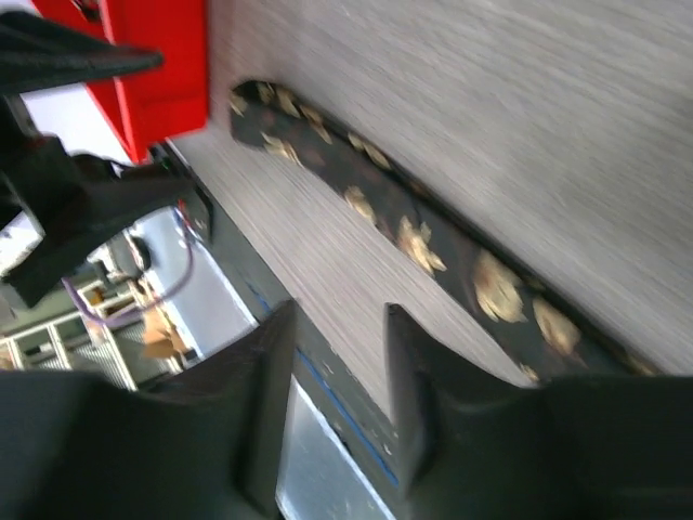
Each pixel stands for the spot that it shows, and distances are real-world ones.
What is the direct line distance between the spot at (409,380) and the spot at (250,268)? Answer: 38.7 cm.
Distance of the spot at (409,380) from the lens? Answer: 9.1 cm.
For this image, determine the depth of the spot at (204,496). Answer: 6.3 cm.
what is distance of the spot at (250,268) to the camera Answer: 45.9 cm.
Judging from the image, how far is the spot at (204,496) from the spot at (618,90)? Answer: 15.9 cm.
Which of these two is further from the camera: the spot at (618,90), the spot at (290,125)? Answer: The spot at (290,125).
